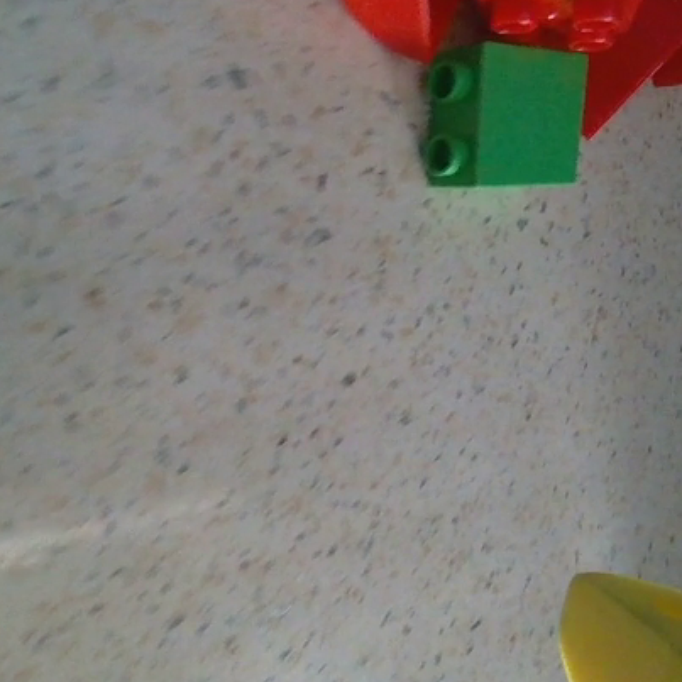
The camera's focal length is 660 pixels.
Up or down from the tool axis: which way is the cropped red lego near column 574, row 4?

up

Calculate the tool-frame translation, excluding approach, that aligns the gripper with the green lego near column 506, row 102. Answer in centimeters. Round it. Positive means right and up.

(5, 6)

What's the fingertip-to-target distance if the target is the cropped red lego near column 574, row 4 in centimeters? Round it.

13

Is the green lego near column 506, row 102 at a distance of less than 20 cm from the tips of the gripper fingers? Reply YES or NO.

YES

